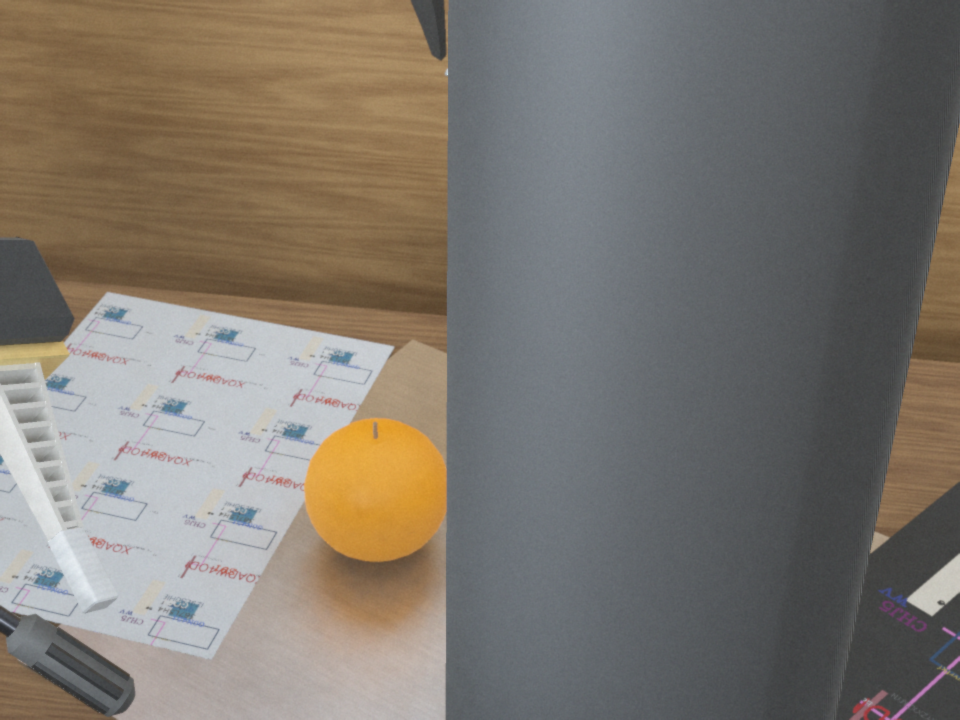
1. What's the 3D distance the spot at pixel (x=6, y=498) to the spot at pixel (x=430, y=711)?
around 30.1cm
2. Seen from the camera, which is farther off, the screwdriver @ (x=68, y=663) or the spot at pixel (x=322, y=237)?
the spot at pixel (x=322, y=237)
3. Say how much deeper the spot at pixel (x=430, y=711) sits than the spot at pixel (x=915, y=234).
around 61.8cm
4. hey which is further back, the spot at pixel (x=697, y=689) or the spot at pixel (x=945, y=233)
the spot at pixel (x=945, y=233)
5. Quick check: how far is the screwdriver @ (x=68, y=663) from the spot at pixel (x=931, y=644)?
around 55.7cm
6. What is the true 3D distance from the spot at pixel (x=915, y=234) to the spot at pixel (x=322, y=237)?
around 110.1cm
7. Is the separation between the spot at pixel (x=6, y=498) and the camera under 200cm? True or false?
true
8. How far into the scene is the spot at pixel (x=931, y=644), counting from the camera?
around 90.2cm
